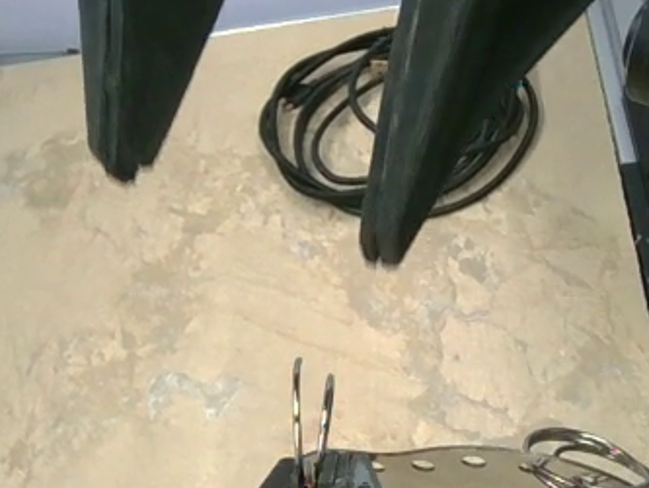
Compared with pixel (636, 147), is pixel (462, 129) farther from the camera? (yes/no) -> No
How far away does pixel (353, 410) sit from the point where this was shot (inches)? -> ~18.0 inches
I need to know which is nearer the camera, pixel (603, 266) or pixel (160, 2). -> Pixel (160, 2)
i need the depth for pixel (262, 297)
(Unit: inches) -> ~20.7 inches
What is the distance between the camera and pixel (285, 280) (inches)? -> ~21.0 inches
